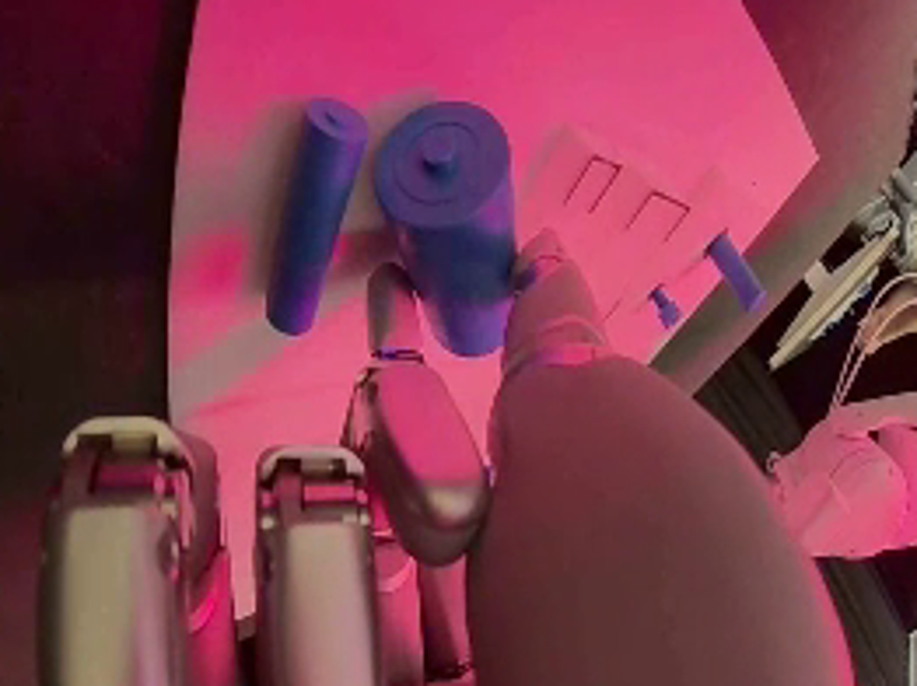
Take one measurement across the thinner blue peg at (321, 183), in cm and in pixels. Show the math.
Real size: about 4.9 cm
Endpoints: (287, 334), (341, 102)
Size in pixels = sqrt((341 - 287)^2 + (334 - 102)^2) = 238 px
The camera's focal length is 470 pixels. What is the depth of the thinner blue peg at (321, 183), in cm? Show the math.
Depth = focal length * real size / size in pixels = 470 * 4.9 / 238 = 9.7 cm
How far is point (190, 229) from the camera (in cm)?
9.4
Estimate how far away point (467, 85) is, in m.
0.111
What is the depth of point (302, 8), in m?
0.076
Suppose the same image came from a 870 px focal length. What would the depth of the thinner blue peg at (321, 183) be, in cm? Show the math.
Depth = focal length * real size / size in pixels = 870 * 4.9 / 238 = 17.9 cm
